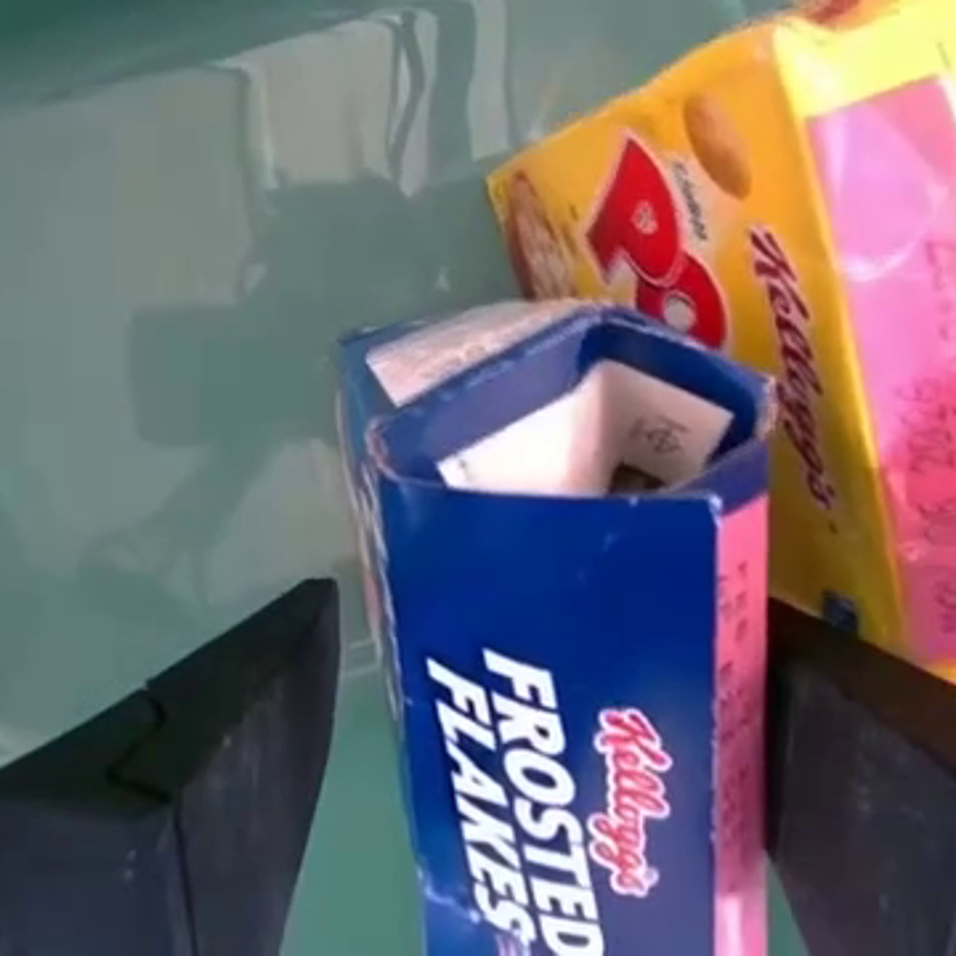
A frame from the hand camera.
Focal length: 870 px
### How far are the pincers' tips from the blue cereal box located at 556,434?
roughly 3.4 cm

